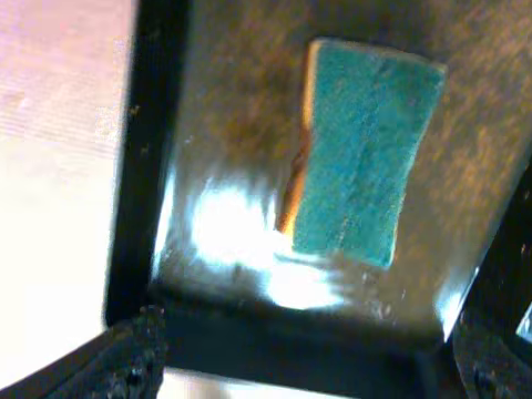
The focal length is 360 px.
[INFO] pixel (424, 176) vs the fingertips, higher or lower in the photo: higher
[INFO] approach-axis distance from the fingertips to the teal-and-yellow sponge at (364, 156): 6.8 cm
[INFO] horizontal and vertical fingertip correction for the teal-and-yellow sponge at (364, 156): 2.2 cm to the right, 2.4 cm up
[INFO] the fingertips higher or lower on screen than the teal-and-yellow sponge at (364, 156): lower
